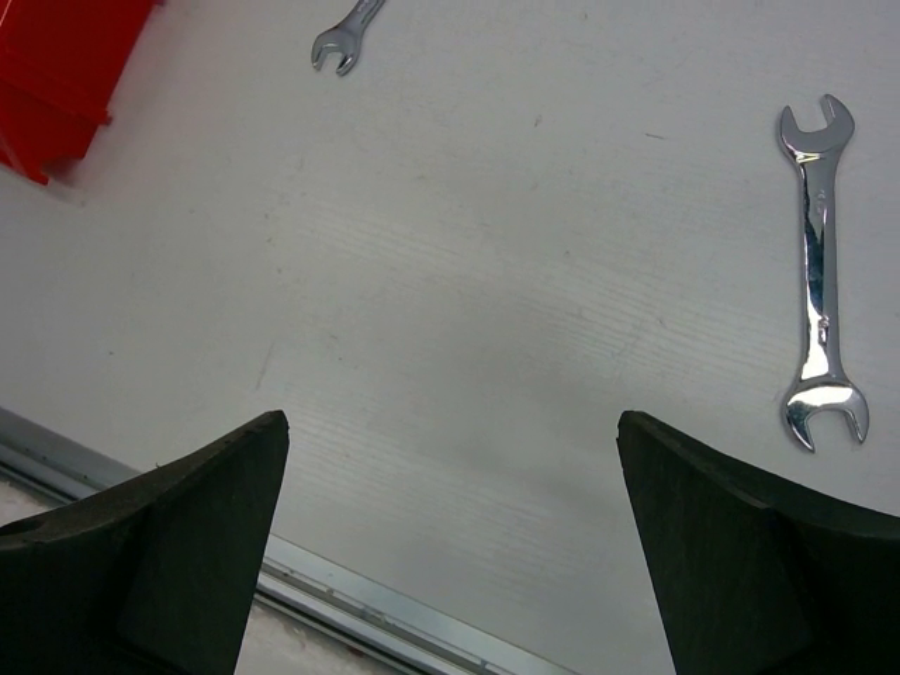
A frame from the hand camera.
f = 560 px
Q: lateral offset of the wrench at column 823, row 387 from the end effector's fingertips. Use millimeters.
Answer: Close to 173 mm to the right.
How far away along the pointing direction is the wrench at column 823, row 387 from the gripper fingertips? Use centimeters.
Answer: 7 cm ahead.
